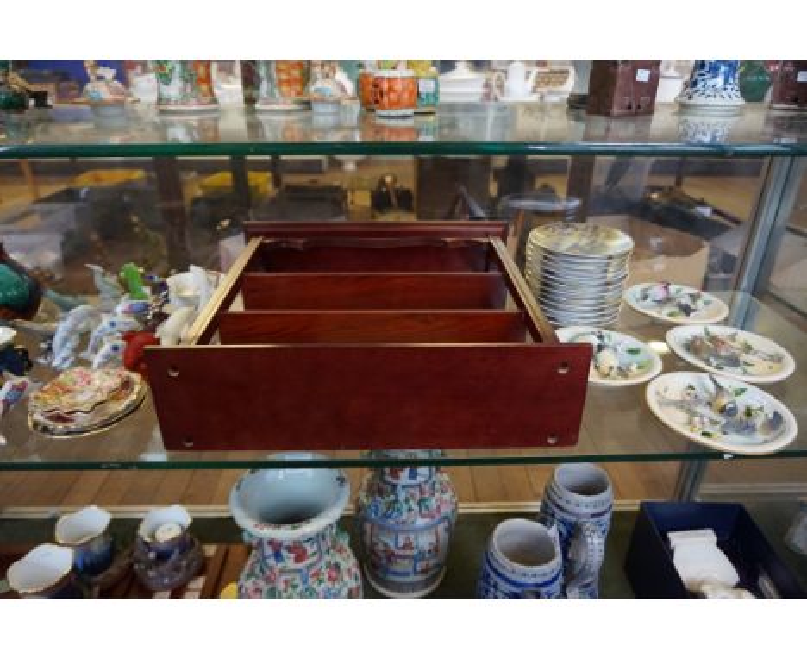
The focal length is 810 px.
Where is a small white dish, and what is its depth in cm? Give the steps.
Location: (716, 426)
Edges: (645, 390), (797, 435)
Apparent size = √((797 − 645)² + (435 − 390)²) = 159 px
Real size ≈ 12.0 cm
Depth = focal length × real size ÷ apparent size = 810 × 12.0 ÷ 159 = 61.1 cm
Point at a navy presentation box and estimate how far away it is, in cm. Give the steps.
Location: (730, 540)
Edges: (631, 540), (797, 580)
Apparent size = √((797 − 631)² + (580 − 540)²) = 171 px
Real size ≈ 17.0 cm
Depth = focal length × real size ÷ apparent size = 810 × 17.0 ÷ 171 = 80.5 cm
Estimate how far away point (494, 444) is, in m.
0.553
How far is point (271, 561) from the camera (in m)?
0.707
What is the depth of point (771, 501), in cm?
92.4
